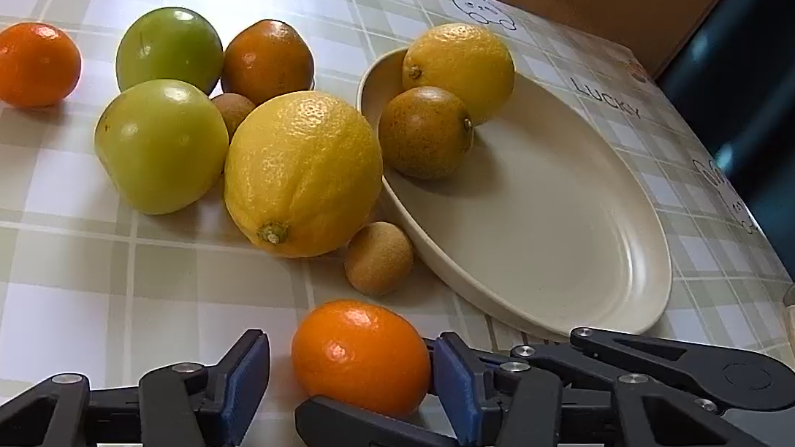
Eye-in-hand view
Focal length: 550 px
From the image, the width of the lemon seen at column 305, row 167 is estimated at 5 cm.
The camera sees the lemon seen at column 305, row 167 at a depth of 17 cm.
Comparing the plate with the orange seen at column 32, row 65, the nearer to the camera is the orange.
